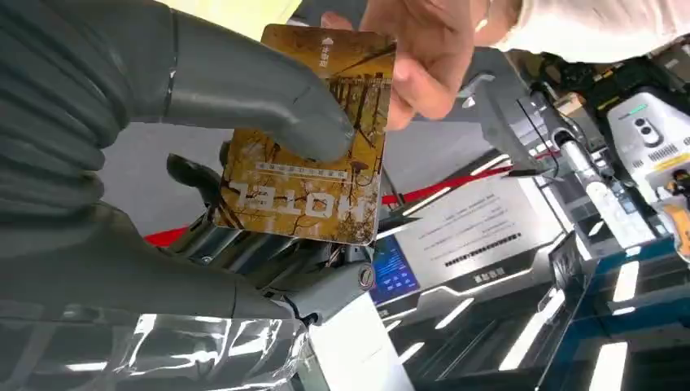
farther one between pixel (495, 136) and pixel (668, 100): Pixel (495, 136).
pixel (606, 156) depth from viewpoint: 151 cm.
farther from lens, pixel (478, 71) or pixel (657, 140): Pixel (478, 71).
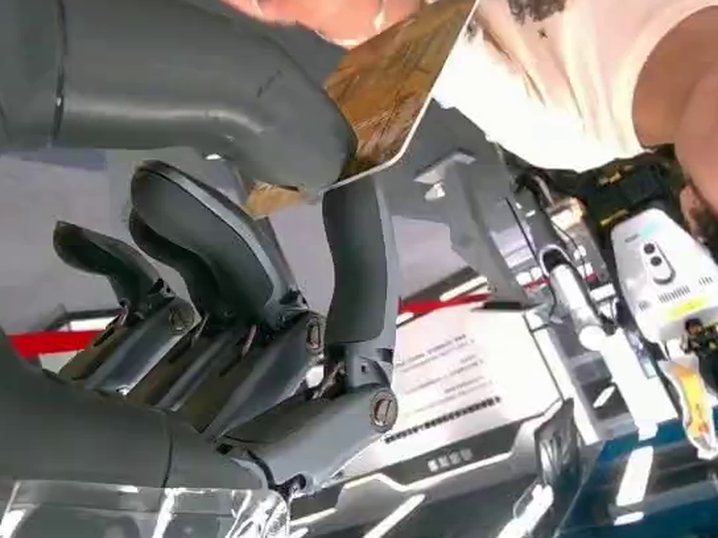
farther one between pixel (524, 285) and pixel (698, 338): Pixel (524, 285).
pixel (556, 270) depth from viewpoint: 179 cm.
farther from lens, pixel (519, 193) or pixel (704, 423): Pixel (519, 193).
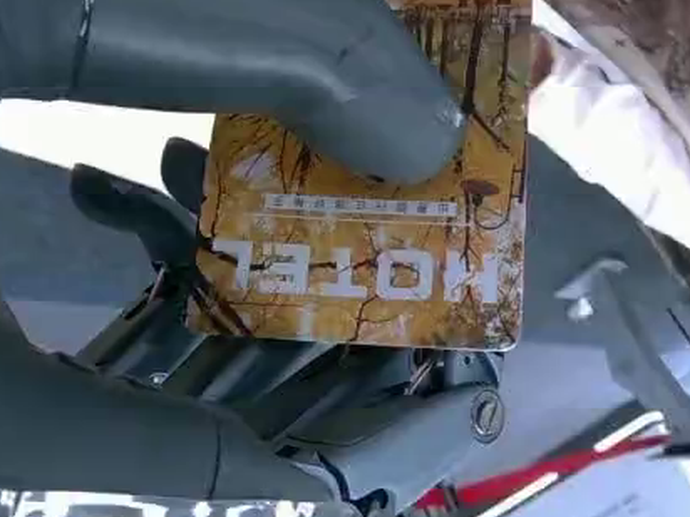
farther one between pixel (623, 332) and pixel (315, 179): Pixel (623, 332).
the card located at (384, 235) depth from viewpoint: 12 cm.
farther from lens, pixel (262, 260) or pixel (99, 278): Pixel (99, 278).
